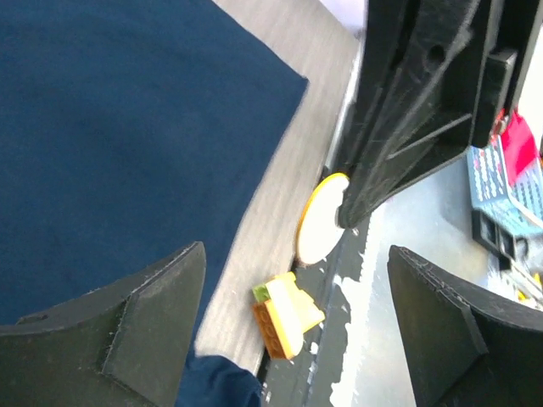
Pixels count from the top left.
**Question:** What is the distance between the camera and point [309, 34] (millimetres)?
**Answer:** 617 mm, roughly.

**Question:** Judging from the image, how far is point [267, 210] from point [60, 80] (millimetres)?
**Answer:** Around 253 mm, point to point.

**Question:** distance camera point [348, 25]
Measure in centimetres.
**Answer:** It's about 71.2 cm away.

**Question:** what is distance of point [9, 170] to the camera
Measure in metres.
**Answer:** Looks like 0.319 m.

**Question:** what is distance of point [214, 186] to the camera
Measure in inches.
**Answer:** Roughly 16.7 in from the viewpoint.

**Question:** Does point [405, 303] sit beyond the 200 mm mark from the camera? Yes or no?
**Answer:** No

